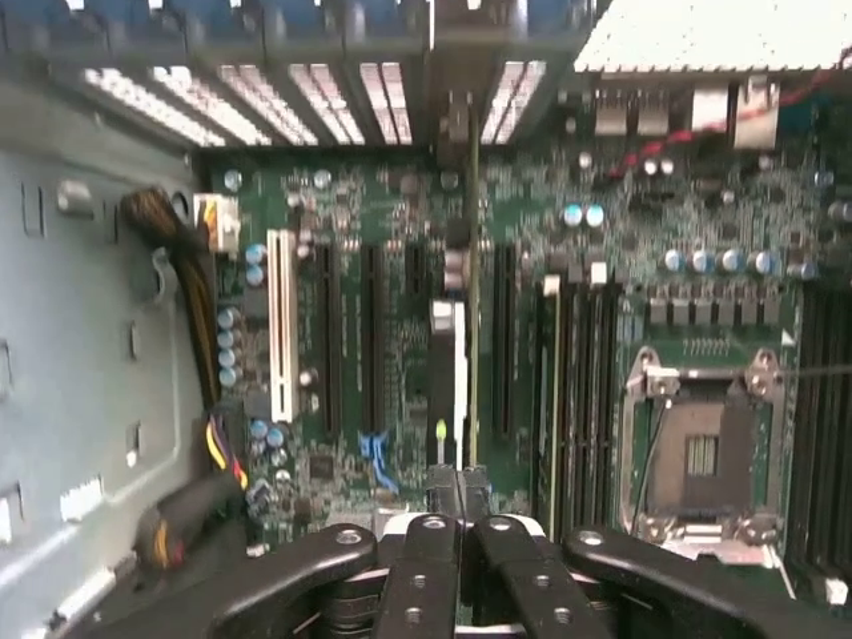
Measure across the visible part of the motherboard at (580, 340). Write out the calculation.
Real size ≈ 27.0 cm
Endpoints: (219, 342), (798, 340)
Size in pixels = √((798 - 219)² + (342 - 340)²) = 579 px
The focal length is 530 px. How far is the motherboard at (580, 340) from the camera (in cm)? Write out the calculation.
Depth = focal length × real size / size in pixels = 530 × 27.0 / 579 = 24.7 cm
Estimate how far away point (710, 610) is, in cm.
8.2
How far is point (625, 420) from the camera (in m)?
0.247
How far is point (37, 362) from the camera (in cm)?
14.7
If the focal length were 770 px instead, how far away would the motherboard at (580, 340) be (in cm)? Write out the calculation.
Depth = focal length × real size / size in pixels = 770 × 27.0 / 579 = 35.9 cm
